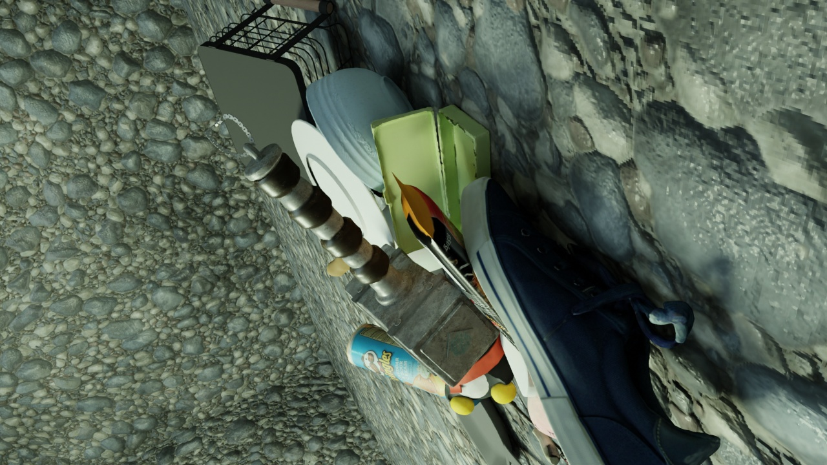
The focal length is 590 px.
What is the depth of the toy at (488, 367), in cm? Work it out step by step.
Opposite edges: (456, 413), (509, 363)
Real span ≈ 8.9 cm
Span in the image = √((509 − 456)² + (413 − 363)²) = 73 px
Distance = focal length × real span ÷ span in the image = 590 × 8.9 ÷ 73 = 71.9 cm
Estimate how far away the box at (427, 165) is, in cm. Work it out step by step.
Opposite edges: (419, 109), (419, 249)
Real span ≈ 15.1 cm
Span in the image = 249 − 109 = 140 px
Distance = focal length × real span ÷ span in the image = 590 × 15.1 ÷ 140 = 63.6 cm
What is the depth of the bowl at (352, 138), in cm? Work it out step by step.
Opposite edges: (307, 87), (384, 187)
Real span ≈ 14.2 cm
Span in the image = √((384 − 307)² + (187 − 87)²) = 126 px
Distance = focal length × real span ÷ span in the image = 590 × 14.2 ÷ 126 = 66.5 cm
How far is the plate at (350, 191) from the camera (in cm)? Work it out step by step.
Opposite edges: (291, 130), (396, 245)
Real span ≈ 19.5 cm
Span in the image = √((396 − 291)² + (245 − 130)²) = 156 px
Distance = focal length × real span ÷ span in the image = 590 × 19.5 ÷ 156 = 73.8 cm
